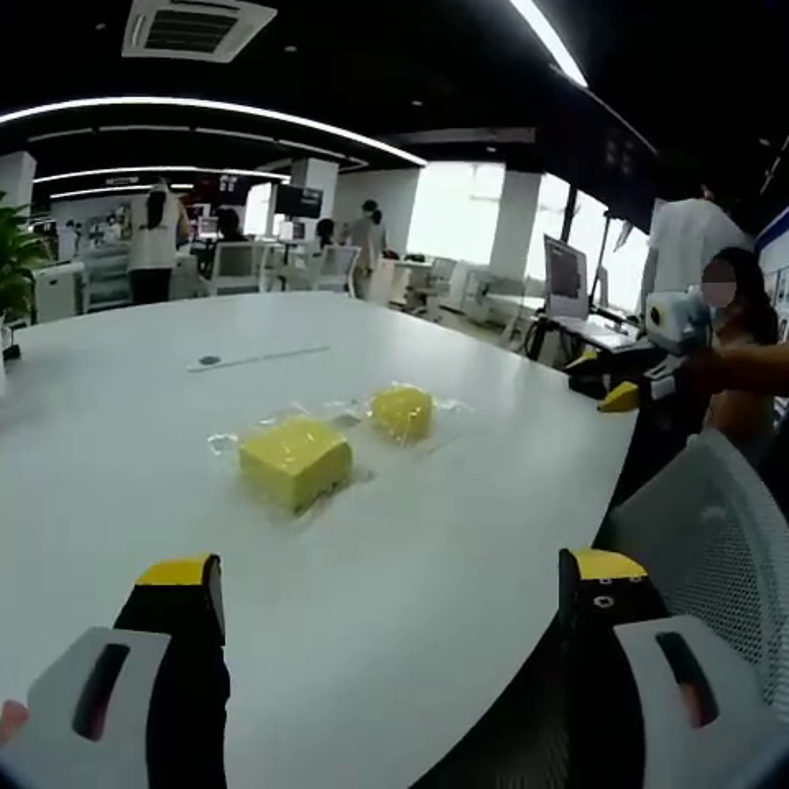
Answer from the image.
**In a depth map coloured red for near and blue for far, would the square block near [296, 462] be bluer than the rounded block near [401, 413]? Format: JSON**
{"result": "no"}

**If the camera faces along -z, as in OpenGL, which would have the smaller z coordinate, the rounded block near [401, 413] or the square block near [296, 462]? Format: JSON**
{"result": "the rounded block"}

